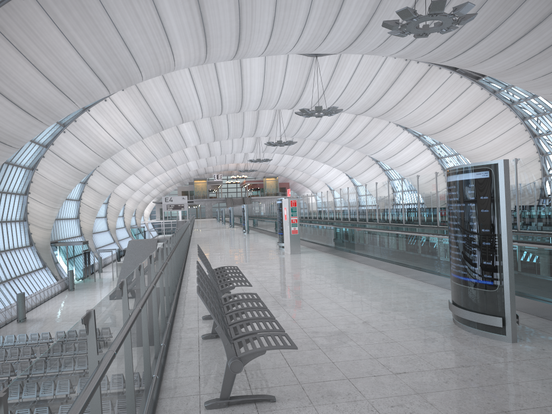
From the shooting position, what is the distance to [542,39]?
2887 centimetres

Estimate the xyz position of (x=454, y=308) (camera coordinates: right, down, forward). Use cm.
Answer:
(208, 118, 557)

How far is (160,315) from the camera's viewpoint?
19.2ft

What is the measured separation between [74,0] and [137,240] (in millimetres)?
13317

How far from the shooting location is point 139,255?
26.7 m

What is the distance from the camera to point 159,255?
231 inches

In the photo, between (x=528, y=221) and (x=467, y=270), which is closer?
(x=467, y=270)

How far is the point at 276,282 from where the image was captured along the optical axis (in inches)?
382

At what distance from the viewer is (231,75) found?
4091 cm

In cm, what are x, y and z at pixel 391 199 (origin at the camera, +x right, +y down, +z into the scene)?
(344, -22, 1423)

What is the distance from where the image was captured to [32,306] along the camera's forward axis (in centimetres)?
3500

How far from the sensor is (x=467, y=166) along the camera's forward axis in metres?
5.26

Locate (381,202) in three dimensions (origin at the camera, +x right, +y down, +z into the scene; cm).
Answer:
(332, -14, 1498)

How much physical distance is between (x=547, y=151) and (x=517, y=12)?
24239mm

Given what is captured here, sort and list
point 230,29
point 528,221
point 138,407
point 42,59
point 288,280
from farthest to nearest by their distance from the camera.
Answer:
point 230,29
point 42,59
point 288,280
point 528,221
point 138,407

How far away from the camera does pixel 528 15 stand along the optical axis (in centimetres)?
2724

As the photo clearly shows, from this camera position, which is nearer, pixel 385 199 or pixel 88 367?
pixel 88 367

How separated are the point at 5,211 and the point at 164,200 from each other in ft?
51.1

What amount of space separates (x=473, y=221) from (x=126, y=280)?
3.81m

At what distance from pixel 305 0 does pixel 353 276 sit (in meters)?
19.7

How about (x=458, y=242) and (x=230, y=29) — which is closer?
(x=458, y=242)

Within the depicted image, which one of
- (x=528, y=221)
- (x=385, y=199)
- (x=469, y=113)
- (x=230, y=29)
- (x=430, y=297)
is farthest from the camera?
(x=469, y=113)

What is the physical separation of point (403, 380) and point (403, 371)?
24 cm
